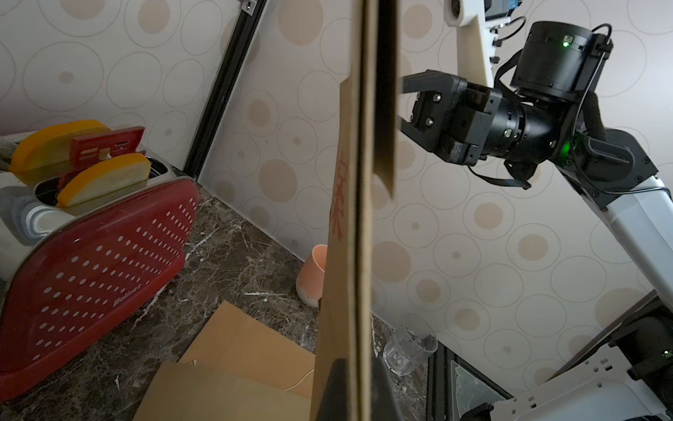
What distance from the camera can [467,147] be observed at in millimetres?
274

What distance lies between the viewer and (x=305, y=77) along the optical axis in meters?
0.719

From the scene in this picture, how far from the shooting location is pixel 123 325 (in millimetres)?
480

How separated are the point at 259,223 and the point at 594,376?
0.727 m

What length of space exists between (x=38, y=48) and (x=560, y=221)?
89.8cm

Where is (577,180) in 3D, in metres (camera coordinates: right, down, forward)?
(0.242, -0.029, 0.307)

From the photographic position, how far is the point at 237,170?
33.29 inches

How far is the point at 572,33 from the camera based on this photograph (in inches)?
10.55

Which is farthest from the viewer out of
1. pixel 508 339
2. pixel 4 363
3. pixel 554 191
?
pixel 508 339

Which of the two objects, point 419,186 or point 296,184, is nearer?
point 419,186

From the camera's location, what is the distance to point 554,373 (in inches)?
29.29

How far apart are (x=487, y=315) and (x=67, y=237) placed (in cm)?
77.4

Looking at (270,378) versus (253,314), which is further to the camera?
(253,314)

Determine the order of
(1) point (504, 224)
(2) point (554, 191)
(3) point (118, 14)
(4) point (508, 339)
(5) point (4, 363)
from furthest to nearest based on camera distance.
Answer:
(4) point (508, 339)
(1) point (504, 224)
(2) point (554, 191)
(3) point (118, 14)
(5) point (4, 363)

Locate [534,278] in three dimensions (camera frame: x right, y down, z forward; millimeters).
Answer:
(438, 138, 693)

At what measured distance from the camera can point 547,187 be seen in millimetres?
630

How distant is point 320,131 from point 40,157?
496mm

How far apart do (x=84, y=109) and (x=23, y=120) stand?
79 mm

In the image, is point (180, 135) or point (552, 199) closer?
point (552, 199)

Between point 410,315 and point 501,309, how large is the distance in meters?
0.214

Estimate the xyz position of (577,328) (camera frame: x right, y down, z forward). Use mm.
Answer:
(537, 243, 697)

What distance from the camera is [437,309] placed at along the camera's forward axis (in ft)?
2.584

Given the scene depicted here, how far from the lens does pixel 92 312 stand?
0.407 m
